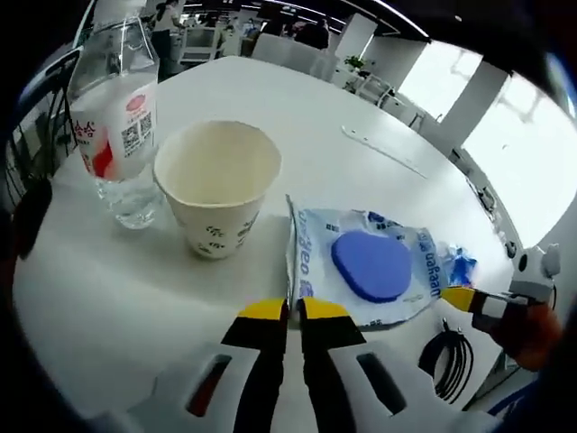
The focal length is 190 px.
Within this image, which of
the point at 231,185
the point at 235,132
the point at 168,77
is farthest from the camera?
the point at 168,77

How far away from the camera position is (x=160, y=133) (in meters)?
0.19

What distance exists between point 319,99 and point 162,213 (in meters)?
0.50

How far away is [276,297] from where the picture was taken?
0.443 ft

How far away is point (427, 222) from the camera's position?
0.29m

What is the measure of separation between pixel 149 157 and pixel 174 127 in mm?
160

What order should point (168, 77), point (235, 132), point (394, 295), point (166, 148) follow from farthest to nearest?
point (168, 77), point (394, 295), point (235, 132), point (166, 148)

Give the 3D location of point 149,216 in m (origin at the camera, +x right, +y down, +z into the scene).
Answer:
(-0.126, 0.001, 0.130)

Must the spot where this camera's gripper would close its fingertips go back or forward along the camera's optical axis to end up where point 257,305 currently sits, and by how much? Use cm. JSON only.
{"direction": "back", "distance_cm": 3.1}

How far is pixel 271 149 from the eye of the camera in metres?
0.10

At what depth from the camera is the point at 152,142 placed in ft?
0.29

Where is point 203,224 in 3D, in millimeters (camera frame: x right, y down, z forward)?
(-43, 4, 84)

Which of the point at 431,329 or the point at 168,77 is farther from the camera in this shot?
the point at 168,77

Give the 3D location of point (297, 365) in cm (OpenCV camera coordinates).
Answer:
(0.2, 10.9, 10.6)

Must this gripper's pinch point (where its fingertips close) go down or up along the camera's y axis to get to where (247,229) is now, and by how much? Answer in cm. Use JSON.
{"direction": "up", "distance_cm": 4.2}

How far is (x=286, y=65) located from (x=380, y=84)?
269.8 centimetres

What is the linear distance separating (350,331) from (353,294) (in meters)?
0.08

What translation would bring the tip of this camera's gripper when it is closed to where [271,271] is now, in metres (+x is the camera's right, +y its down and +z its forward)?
(-0.015, -0.005, 0.022)

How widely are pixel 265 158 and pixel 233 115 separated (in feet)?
0.71

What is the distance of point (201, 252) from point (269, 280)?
5.6 cm

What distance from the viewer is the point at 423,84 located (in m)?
2.52

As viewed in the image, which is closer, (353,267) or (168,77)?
(353,267)

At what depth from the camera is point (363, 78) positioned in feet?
8.03

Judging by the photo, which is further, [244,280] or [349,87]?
[349,87]

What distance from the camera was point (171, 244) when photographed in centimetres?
12.7

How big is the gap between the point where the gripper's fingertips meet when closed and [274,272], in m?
0.03

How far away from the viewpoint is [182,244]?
0.13 meters
